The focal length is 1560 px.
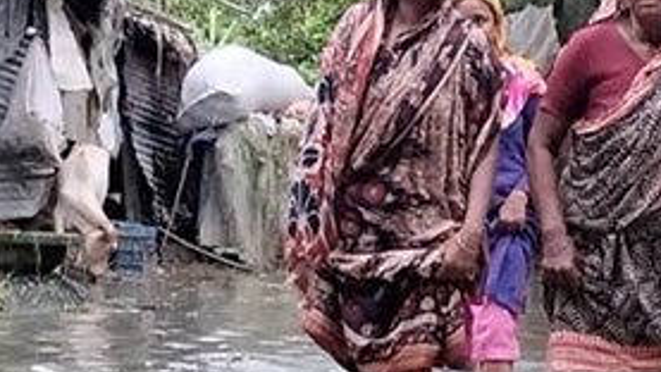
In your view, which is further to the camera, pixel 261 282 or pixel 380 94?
pixel 261 282

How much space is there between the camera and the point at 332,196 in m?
4.30

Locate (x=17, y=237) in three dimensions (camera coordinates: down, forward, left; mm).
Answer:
(359, 10948, 2181)

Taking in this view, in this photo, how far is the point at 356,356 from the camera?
4.26 meters

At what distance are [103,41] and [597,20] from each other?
9484mm

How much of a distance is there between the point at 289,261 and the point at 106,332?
11.3 ft

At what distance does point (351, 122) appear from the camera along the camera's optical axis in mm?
4263

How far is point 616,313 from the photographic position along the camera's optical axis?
436cm

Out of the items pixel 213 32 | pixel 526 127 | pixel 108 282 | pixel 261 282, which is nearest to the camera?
pixel 526 127

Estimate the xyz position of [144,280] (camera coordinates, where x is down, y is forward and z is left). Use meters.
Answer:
(0.80, 13.30, 1.58)

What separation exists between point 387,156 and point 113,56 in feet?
33.3

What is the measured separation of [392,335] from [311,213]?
0.45 metres

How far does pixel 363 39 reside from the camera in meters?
4.33

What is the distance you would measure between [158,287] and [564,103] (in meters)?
8.45

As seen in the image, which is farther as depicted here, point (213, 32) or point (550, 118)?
point (213, 32)

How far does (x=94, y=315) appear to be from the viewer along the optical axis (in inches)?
349

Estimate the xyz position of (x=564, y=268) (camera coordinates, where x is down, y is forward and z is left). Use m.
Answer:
(0.23, 4.34, -0.65)

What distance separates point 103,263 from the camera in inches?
488

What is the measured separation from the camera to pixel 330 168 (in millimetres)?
4321

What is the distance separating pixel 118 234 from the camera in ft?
43.6

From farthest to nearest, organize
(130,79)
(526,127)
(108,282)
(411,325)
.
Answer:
(130,79), (108,282), (526,127), (411,325)

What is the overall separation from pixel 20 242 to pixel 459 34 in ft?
23.7

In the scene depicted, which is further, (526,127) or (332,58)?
(526,127)
